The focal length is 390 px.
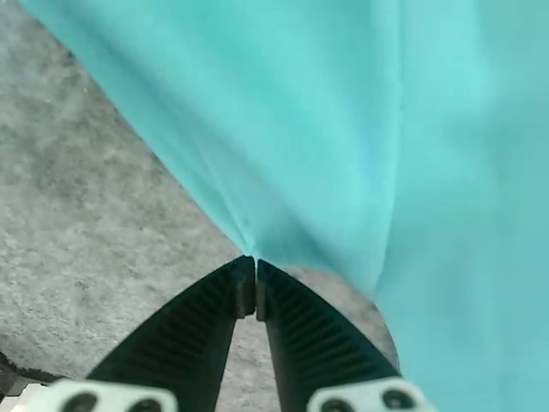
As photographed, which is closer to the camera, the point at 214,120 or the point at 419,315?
the point at 214,120

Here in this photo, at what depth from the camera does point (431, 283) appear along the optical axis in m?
0.14

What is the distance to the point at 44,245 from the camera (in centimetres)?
15.7

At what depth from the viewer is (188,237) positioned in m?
0.14

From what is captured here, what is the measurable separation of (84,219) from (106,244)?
0.044 feet

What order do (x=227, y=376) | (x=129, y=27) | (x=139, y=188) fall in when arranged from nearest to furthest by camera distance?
(x=129, y=27) → (x=139, y=188) → (x=227, y=376)

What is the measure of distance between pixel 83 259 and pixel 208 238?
0.191ft

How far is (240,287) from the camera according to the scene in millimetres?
115

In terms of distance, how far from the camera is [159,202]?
133 millimetres

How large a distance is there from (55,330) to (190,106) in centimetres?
16.2

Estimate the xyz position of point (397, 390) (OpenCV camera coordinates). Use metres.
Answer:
(0.022, 0.036, 0.075)

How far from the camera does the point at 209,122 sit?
107 millimetres

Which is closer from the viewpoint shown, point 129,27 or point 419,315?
point 129,27

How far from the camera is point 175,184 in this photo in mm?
127

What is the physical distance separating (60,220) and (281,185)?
0.09 meters

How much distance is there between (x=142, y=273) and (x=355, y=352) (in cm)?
10.2

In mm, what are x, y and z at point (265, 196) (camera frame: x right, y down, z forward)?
(-6, -3, 122)

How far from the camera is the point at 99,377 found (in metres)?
0.08

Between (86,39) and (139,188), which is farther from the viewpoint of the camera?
(139,188)

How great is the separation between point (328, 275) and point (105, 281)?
0.10 m

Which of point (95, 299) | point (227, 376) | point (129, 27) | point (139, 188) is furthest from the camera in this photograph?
point (227, 376)

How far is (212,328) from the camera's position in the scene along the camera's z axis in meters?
0.10

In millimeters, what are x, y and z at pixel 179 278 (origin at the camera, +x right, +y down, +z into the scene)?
(-42, 30, 159)
